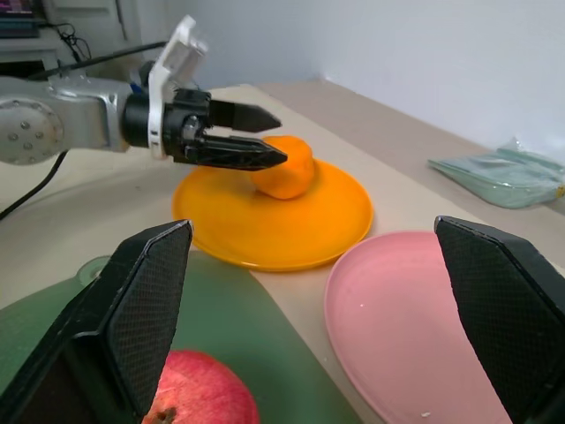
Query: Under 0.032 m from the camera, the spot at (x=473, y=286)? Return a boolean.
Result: false
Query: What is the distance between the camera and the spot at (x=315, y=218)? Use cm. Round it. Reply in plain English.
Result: From the viewpoint of this photo, the spot at (x=315, y=218) is 35 cm away.
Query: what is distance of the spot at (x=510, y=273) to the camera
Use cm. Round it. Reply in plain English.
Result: Seen from the camera, the spot at (x=510, y=273) lies at a depth of 7 cm.
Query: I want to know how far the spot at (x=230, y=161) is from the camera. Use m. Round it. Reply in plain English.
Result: The spot at (x=230, y=161) is at a depth of 0.30 m.
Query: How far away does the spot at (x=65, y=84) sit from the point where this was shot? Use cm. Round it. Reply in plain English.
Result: The spot at (x=65, y=84) lies at roughly 28 cm from the camera.
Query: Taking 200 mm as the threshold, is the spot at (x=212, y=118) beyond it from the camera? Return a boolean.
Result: true
